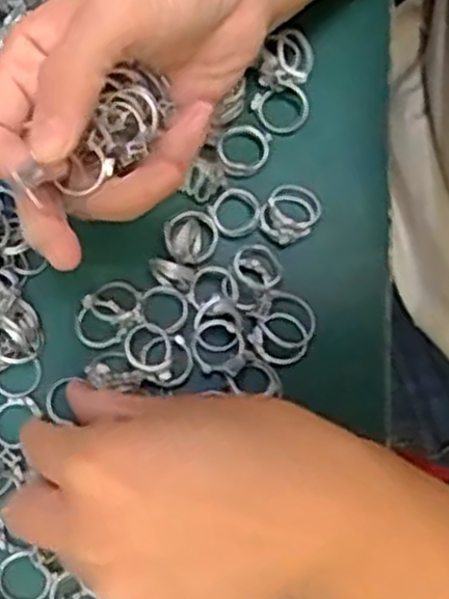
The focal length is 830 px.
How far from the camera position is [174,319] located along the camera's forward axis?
0.336 meters

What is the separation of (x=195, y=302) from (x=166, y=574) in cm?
12.8

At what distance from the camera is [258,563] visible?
0.237 metres

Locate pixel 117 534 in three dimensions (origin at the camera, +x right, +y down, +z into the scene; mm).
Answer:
(-30, 66, 230)

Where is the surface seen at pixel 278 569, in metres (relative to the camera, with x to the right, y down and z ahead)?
(0.015, 0.077, 0.239)

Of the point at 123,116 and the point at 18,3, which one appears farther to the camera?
the point at 18,3

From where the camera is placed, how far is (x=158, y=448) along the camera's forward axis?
237mm

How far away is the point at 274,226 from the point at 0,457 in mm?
144

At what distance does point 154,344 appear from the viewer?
33.1 cm

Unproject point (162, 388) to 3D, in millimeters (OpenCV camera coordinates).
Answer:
(-25, 35, 325)

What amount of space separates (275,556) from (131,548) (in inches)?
1.61

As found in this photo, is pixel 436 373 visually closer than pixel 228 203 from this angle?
No

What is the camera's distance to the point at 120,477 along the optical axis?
233 mm

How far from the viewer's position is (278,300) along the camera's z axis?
1.117 ft

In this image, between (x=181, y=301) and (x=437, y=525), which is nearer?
(x=437, y=525)

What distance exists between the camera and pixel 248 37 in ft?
0.964

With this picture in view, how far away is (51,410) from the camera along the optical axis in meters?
0.318

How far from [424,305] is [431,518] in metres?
0.207

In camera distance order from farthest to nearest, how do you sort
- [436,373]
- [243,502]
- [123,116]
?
[436,373], [123,116], [243,502]

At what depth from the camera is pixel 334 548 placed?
0.785 feet

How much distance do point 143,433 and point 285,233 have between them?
0.136 metres

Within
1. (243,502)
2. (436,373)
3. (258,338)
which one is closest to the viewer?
(243,502)

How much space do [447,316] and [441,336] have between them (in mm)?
20
